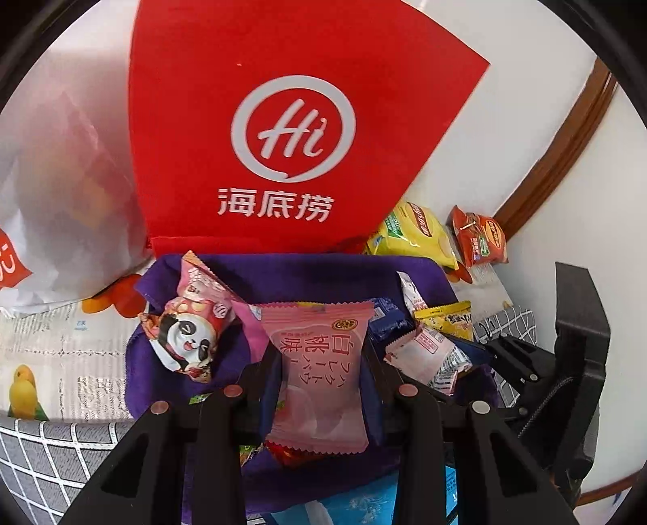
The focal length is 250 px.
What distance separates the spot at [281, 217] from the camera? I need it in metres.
approximately 0.204 metres
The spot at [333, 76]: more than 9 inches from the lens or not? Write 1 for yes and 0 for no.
0
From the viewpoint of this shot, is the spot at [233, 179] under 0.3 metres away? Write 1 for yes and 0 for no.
1
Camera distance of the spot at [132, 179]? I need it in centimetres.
approximately 17.9 centimetres
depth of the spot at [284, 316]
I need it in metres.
approximately 0.123 metres
